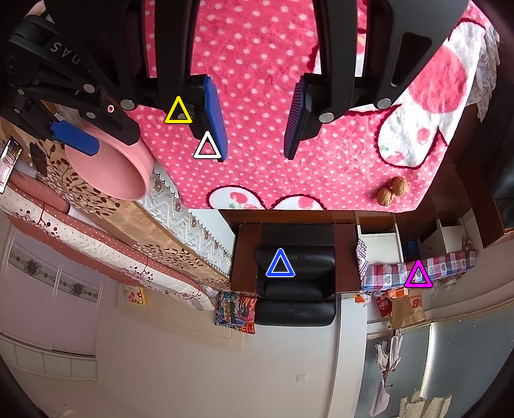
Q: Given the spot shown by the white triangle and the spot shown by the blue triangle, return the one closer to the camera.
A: Should be the spot shown by the white triangle.
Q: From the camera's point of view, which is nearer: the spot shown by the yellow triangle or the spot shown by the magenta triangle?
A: It looks like the spot shown by the yellow triangle is nearer.
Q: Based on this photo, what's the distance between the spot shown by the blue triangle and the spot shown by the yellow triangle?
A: Estimated: 135.4 cm.
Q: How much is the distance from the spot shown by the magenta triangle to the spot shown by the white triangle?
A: My estimate is 162.8 cm.
